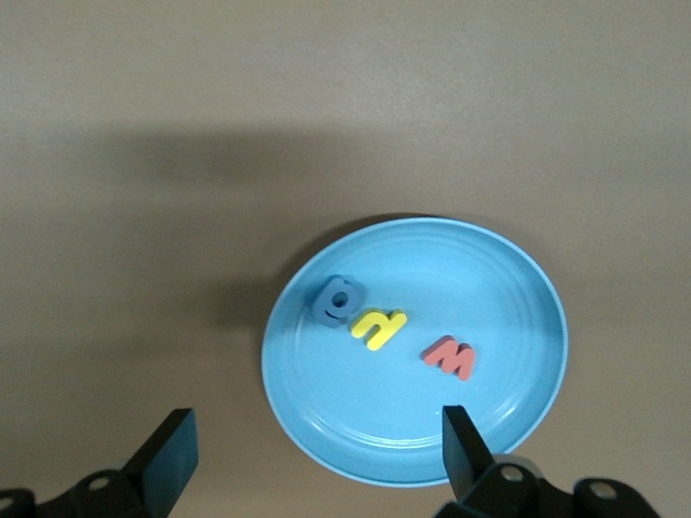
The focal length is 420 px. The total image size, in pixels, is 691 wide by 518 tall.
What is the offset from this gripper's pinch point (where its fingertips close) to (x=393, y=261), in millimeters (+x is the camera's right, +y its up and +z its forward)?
(40, 59, 103)

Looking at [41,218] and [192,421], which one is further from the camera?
[41,218]

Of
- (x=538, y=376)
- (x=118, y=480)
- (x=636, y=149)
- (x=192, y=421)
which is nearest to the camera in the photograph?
(x=118, y=480)

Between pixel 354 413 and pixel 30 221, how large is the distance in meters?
0.246

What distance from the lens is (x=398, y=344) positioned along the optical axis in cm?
28.6

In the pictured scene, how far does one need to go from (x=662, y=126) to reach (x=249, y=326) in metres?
0.288

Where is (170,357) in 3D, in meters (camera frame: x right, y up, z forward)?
(-0.123, -0.067, 0.288)

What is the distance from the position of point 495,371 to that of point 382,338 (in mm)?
86

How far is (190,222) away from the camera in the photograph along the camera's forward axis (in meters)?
0.261

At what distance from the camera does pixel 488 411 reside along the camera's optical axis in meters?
0.298

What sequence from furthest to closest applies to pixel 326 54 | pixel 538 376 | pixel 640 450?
pixel 640 450, pixel 538 376, pixel 326 54

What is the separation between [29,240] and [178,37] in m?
0.157

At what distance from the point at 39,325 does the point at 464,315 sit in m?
0.286

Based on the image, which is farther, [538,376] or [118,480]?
[538,376]

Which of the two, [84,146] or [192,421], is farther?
[84,146]

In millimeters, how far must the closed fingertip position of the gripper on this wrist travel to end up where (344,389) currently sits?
133

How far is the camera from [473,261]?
10.47 inches

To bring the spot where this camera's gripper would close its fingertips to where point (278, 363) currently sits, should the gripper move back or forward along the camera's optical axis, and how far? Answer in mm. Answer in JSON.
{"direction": "forward", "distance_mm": 107}

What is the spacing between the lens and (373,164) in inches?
10.00

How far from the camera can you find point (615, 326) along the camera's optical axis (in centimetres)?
29.1

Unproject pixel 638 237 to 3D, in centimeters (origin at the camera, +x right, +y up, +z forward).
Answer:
(19.1, 1.5, 27.2)

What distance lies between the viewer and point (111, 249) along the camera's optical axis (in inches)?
10.40

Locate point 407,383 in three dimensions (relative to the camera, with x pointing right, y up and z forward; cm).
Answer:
(4.2, -8.7, 29.4)

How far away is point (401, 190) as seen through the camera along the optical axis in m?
0.259

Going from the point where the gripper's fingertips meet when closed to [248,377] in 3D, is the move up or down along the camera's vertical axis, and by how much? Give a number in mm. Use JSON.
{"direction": "down", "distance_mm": 22}

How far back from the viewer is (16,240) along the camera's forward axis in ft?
0.853

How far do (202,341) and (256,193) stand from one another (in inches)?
4.31
